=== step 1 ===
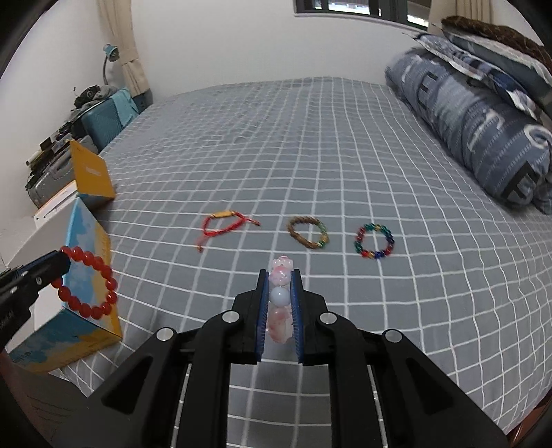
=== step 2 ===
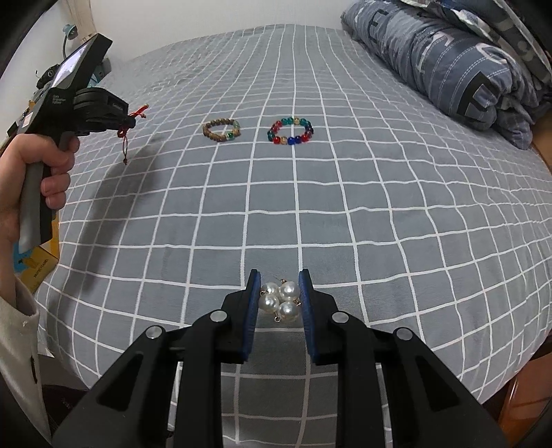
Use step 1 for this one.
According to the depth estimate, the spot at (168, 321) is 22.7 centimetres from the camera.
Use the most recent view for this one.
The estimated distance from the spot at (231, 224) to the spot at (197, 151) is 13.3 centimetres.
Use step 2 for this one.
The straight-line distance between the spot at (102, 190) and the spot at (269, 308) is 30.4 centimetres.
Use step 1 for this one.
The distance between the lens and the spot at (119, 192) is 45.6 centimetres.
